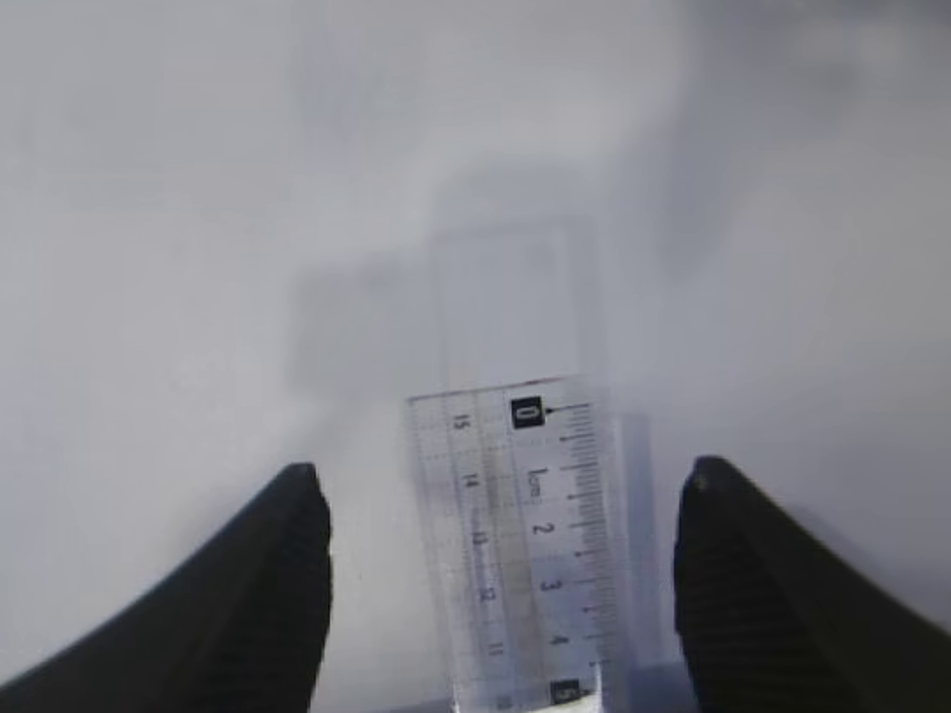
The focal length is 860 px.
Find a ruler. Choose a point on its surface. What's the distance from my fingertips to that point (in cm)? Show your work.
Where the fingertips would meet: pixel (497, 484), depth ≈ 12.1 cm
Ruler: pixel (509, 456), depth ≈ 14.2 cm
Forward = object depth − fingertip depth = 14.2 − 12.1 = 2.1 cm
Right of the fingertips ≈ 0.2 cm
Down from the fingertips ≈ 0.0 cm
Distance = √(forward² + right² + down²) = √(2.1² + 0.2² + 0.0²) = 2.1 cm
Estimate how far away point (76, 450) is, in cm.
16.4
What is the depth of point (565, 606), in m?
0.147
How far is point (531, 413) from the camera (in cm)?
14.1
